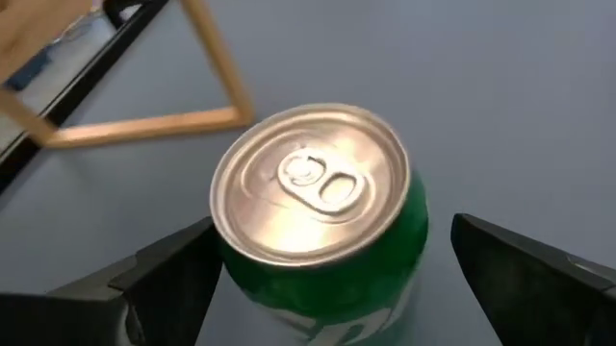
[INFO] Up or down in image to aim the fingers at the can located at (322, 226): Up.
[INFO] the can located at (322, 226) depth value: 8 centimeters.
